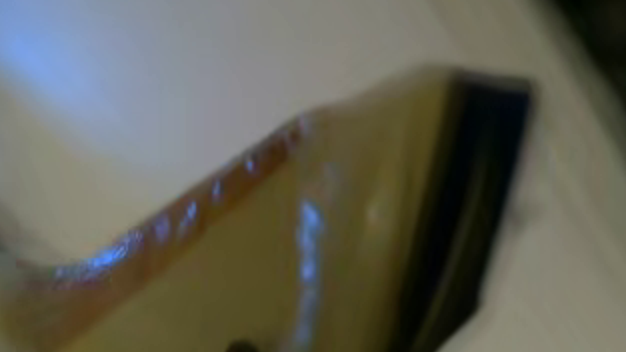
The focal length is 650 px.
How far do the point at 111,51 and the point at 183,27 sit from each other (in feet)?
0.182

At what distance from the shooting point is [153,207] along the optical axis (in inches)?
17.98

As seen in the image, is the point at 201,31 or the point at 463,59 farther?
the point at 201,31

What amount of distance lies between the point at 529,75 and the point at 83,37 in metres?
0.255

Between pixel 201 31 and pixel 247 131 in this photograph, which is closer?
pixel 201 31

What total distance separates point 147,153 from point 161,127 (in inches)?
1.06

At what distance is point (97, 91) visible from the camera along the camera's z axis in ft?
1.331

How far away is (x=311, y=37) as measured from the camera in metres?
0.342

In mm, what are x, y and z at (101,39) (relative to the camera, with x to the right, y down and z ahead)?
(-129, -83, 381)

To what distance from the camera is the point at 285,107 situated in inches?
14.70

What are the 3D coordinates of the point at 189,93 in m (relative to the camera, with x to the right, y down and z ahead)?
(-0.076, -0.051, 0.387)

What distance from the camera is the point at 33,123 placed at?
43.9cm

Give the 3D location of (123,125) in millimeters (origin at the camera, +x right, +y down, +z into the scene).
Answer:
(-125, -34, 418)

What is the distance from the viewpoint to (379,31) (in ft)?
1.081

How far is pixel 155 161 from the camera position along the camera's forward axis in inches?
16.88

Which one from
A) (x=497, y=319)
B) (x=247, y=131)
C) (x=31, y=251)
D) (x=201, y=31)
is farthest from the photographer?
(x=31, y=251)

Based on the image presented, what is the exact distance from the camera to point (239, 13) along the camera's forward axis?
13.57 inches

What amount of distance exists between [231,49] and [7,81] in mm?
172

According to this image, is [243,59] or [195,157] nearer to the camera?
[243,59]

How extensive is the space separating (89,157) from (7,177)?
3.38 inches

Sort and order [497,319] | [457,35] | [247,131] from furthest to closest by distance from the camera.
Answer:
[497,319], [247,131], [457,35]

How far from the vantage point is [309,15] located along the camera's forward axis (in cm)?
33.5
